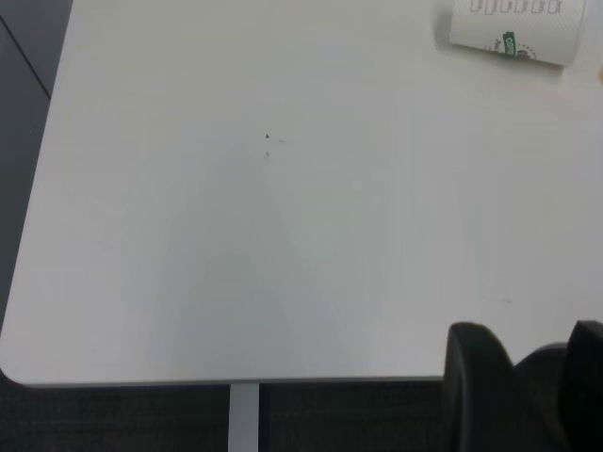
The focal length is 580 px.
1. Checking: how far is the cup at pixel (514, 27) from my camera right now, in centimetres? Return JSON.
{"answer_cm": 56.5}
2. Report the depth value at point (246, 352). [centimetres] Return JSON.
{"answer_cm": 46.8}
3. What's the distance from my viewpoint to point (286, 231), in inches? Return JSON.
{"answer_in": 20.3}
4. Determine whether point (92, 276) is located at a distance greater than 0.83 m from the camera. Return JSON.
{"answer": false}
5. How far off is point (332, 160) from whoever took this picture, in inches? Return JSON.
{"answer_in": 21.6}
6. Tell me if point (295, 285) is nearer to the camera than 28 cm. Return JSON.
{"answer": false}
